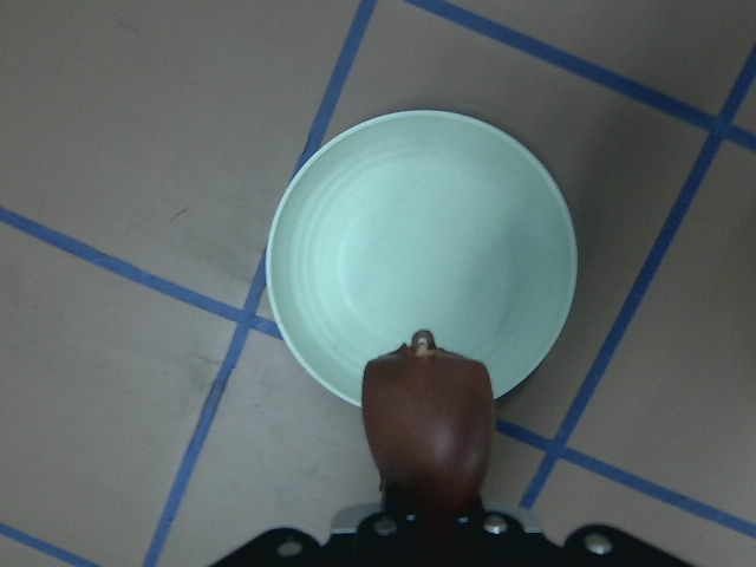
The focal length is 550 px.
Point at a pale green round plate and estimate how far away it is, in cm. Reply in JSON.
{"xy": [421, 221], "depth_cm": 37.1}
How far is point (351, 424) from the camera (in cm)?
40.0
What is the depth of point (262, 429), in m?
0.405
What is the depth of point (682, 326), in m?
0.374
